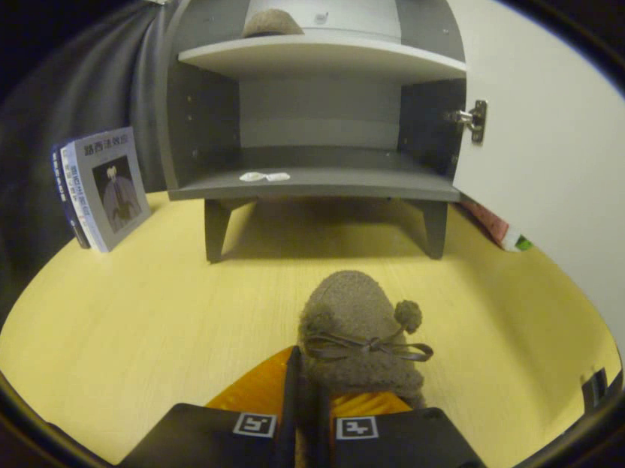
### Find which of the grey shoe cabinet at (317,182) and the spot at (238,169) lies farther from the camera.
The spot at (238,169), it's more distant.

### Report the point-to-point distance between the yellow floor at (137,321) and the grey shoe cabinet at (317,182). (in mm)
Roughly 286 millimetres in a straight line.

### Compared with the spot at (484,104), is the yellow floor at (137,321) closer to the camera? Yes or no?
No

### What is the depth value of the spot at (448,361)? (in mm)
The spot at (448,361) sits about 183 millimetres away.

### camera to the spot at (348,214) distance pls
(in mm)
The spot at (348,214) sits about 471 millimetres away.

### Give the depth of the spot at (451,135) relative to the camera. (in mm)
About 282 millimetres.

